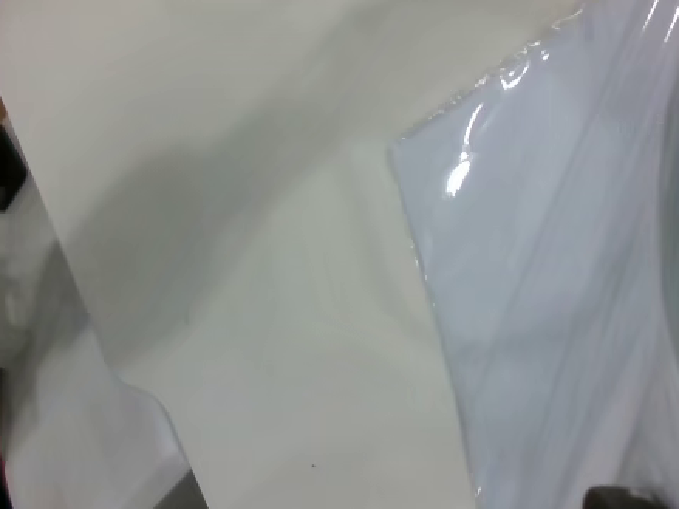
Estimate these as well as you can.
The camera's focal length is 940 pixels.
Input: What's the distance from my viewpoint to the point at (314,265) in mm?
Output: 430 millimetres, roughly.
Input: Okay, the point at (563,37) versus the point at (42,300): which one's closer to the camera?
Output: The nearer one is the point at (563,37).
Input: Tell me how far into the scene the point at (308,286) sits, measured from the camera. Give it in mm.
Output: It's about 429 millimetres away.
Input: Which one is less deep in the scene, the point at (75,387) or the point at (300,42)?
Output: Should be the point at (300,42).
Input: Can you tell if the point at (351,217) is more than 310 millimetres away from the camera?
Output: Yes.
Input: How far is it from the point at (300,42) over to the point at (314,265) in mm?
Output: The distance is about 126 millimetres.
